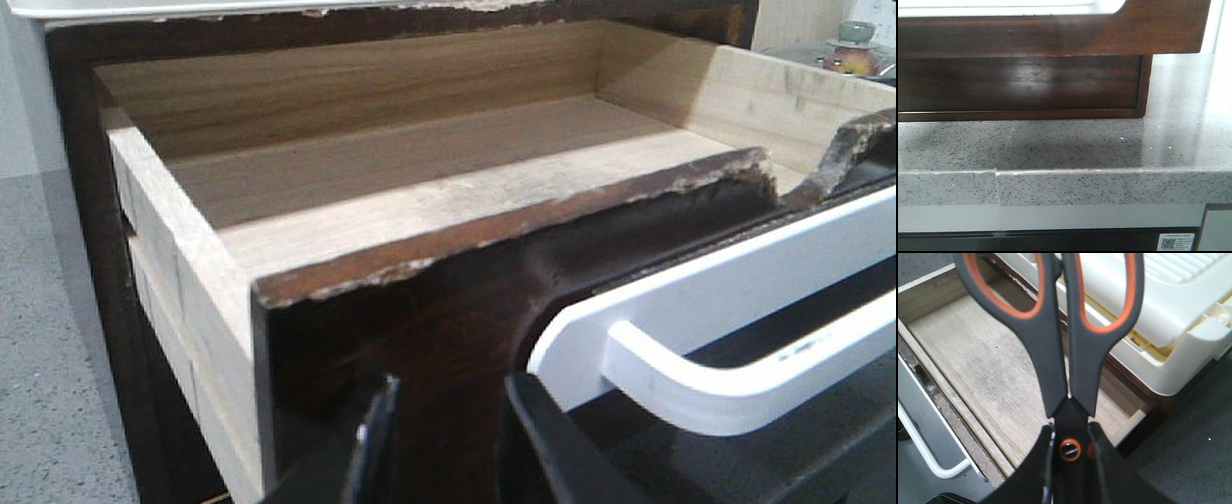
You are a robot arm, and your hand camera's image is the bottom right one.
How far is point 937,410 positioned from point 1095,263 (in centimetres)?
19.4

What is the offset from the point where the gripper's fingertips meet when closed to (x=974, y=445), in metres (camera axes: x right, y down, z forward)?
(-0.075, 0.027, 0.091)

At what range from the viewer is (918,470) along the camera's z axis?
1133mm

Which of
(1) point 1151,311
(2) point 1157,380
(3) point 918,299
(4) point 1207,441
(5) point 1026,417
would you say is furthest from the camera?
(4) point 1207,441

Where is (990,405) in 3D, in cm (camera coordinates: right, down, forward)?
(-9.0, 3.8, 29.9)

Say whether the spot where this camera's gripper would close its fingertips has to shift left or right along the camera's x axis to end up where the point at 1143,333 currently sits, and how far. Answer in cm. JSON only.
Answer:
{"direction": "right", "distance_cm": 5.8}

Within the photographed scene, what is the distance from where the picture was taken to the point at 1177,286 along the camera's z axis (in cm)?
19.8

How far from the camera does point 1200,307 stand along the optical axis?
185 mm

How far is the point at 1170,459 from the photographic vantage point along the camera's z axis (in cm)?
40.2

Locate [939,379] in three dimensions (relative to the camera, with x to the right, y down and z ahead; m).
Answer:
(-0.135, 0.007, 0.272)

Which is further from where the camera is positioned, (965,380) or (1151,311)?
(965,380)

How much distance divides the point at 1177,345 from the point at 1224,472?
12.68 inches

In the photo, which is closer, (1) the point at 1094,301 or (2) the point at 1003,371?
(1) the point at 1094,301

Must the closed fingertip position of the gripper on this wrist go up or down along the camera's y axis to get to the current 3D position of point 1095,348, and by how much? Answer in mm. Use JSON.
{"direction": "up", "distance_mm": 42}

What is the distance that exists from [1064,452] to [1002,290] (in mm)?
349

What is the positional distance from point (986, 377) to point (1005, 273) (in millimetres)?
126

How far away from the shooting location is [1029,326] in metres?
0.106

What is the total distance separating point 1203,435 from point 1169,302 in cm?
32.5

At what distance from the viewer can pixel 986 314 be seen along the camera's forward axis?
369 mm

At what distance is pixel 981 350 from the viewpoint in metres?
0.336

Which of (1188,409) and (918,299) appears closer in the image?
(918,299)

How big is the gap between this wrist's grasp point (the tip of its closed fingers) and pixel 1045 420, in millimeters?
178

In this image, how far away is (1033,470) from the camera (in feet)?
0.251

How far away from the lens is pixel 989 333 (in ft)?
1.150

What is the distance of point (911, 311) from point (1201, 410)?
1.577ft

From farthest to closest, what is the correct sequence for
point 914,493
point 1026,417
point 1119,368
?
point 914,493 > point 1026,417 > point 1119,368

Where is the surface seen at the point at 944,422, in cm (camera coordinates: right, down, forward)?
(-11.0, 4.4, 23.2)
